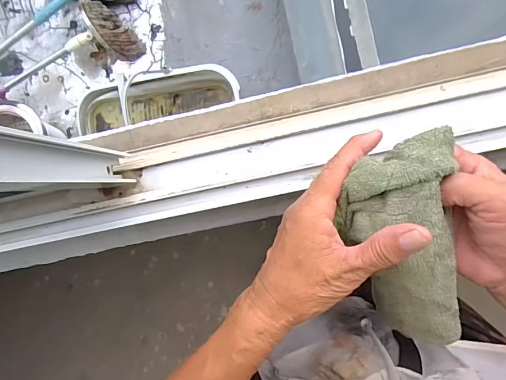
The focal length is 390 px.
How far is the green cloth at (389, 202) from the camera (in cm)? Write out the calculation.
Opposite edges: (434, 127), (438, 345)
Physical size ≈ 15.5 cm
Apparent size = √((438 − 434)² + (345 − 127)²) = 218 px
Depth = focal length × physical size ÷ apparent size = 390 × 15.5 ÷ 218 = 27.7 cm
